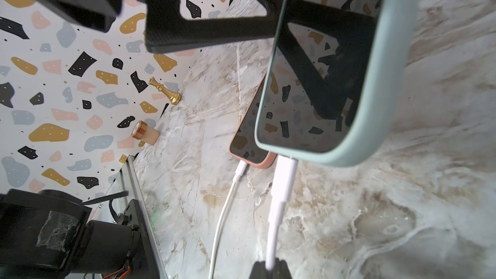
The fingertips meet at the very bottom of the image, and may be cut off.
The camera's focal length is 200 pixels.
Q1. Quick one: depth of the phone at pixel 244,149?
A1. approx. 22.4 centimetres

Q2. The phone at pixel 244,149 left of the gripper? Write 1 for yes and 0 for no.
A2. 1

